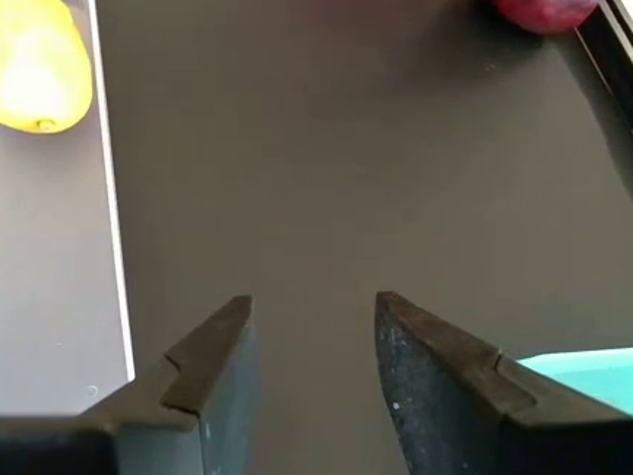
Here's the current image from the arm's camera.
- Camera distance of the point at (215,146)?
A: 25.6 centimetres
B: 37.6 centimetres
- A
- Report the depth value at the point at (480,155).
A: 29.6 centimetres
B: 41.6 centimetres
- A
- Tell me how far into the scene the point at (67,294) sits, measured from the camera.
A: 4.9 centimetres
B: 13.0 centimetres
C: 21.1 centimetres
D: 8.0 centimetres
- C
- What depth would a depth sensor at the camera report for the point at (396,70)?
A: 19.6 centimetres
B: 12.7 centimetres
C: 30.2 centimetres
D: 46.5 centimetres
- C
- What's the camera depth reading for the point at (94,180)?
A: 12.2 centimetres
B: 23.2 centimetres
- B
- Camera distance of the point at (258,6)?
A: 29.3 centimetres
B: 61.9 centimetres
- A
- how far away is the point at (67,294) from the point at (480,155)
A: 52.6 centimetres
B: 114.5 centimetres
C: 249.5 centimetres
D: 24.1 centimetres
- D
